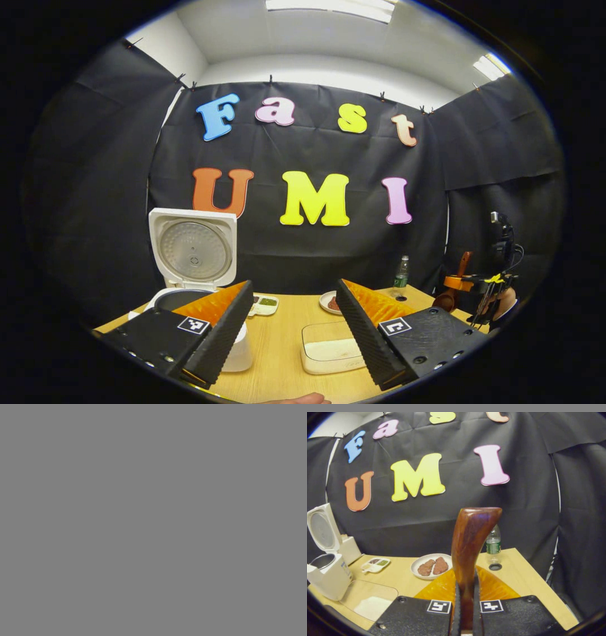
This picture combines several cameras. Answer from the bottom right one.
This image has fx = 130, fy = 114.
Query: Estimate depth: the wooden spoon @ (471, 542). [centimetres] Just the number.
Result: 8.4
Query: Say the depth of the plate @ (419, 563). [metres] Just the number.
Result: 0.549
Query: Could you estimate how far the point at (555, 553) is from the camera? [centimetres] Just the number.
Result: 72.0
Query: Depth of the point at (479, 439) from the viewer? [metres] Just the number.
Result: 0.588
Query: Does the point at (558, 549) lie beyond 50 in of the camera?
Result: Nope.
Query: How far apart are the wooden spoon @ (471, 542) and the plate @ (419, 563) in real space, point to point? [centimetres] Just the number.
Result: 53.8
